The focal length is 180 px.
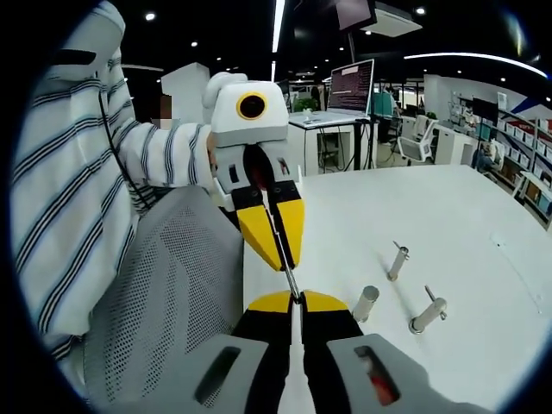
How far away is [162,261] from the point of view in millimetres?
189

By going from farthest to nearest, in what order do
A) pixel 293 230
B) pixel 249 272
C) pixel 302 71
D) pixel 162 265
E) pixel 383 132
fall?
pixel 302 71, pixel 383 132, pixel 249 272, pixel 162 265, pixel 293 230

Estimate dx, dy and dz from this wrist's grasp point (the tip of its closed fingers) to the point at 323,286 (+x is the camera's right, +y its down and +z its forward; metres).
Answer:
(0.049, 0.051, 0.128)

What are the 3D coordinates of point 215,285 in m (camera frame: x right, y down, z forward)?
(-0.112, 0.115, 0.249)

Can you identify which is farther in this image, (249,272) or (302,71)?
(302,71)

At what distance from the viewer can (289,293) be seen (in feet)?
0.351

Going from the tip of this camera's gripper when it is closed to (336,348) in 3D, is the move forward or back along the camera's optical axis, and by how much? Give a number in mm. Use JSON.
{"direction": "back", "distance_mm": 73}

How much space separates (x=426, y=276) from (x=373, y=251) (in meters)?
0.112

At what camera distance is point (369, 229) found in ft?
1.136

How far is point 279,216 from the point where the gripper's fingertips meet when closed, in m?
0.061

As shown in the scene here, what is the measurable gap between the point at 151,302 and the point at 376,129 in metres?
2.385

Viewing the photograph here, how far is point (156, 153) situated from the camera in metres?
0.227

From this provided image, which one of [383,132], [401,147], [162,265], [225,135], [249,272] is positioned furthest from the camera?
[383,132]

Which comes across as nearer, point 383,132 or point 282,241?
point 282,241

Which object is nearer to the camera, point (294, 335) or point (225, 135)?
point (225, 135)

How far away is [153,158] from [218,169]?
178 mm

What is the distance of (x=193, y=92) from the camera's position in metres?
2.756

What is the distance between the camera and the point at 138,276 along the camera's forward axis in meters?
0.149

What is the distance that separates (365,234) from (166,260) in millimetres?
343

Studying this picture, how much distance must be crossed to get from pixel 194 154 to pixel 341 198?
1.167ft

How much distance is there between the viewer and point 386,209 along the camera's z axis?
39.9 cm

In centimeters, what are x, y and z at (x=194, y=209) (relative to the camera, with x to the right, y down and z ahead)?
(-15.9, -0.4, 28.3)

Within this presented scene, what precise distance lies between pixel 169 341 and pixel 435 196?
0.684 m

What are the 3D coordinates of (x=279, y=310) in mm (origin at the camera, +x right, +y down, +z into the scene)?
(-5, 51, 85)

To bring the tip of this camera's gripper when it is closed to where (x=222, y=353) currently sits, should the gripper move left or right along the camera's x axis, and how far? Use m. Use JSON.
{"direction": "left", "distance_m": 0.027}

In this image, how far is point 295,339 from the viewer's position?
0.188m

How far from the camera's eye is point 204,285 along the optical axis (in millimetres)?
232
